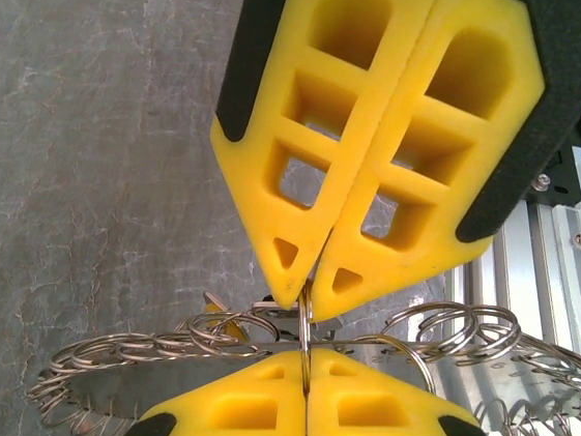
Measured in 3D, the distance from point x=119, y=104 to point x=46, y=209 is 3.9 inches.
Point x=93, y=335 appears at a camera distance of 8.8 inches.
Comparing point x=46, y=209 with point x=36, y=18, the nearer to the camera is point x=46, y=209.
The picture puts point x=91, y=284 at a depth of 9.4 inches.
